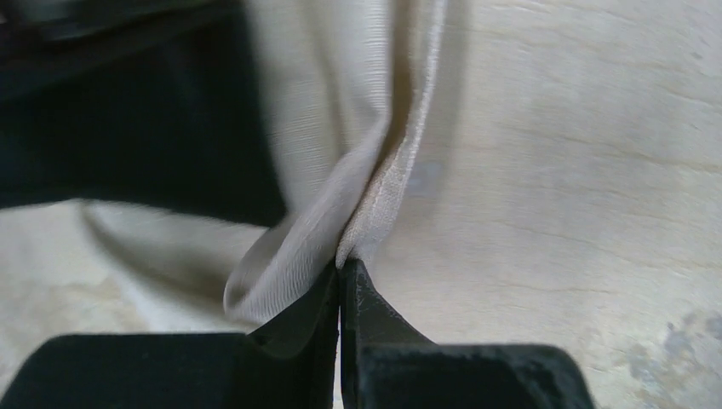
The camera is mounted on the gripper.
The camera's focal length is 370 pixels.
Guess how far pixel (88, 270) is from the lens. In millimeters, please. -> about 178 millimeters
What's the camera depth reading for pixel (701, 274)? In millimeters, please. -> about 163 millimeters
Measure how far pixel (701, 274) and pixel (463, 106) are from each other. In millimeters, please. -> about 135 millimeters
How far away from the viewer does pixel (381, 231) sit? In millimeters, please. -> about 142 millimeters
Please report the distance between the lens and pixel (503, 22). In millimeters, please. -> about 129 millimeters
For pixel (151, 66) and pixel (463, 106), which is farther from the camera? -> pixel (463, 106)
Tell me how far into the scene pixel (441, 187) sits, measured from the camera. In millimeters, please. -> about 153 millimeters
